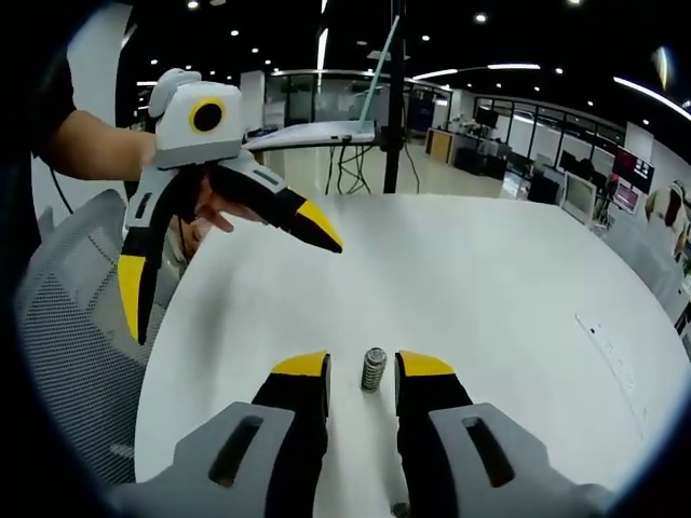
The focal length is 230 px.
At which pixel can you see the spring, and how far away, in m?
(375,370), 0.145 m

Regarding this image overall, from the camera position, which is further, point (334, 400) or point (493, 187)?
point (493, 187)

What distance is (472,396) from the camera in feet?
0.52

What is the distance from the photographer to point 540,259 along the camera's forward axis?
34.5 cm

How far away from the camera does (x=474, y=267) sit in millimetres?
319

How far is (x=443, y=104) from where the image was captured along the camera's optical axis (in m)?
4.61

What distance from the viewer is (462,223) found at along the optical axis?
437mm

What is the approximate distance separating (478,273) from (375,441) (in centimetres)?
26.9

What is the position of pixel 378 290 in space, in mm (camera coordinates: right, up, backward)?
(29, -43, -272)

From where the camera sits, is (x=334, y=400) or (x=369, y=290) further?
(x=369, y=290)

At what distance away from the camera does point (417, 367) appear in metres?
0.09

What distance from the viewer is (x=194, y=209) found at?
18.4cm

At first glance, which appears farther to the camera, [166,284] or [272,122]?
[272,122]

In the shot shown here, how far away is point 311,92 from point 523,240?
5.69 metres

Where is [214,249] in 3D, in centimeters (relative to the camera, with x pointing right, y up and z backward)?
(-23.0, 0.8, -32.6)

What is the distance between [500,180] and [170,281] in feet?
17.40

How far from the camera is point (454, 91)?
4490 millimetres

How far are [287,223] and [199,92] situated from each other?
13.0 cm
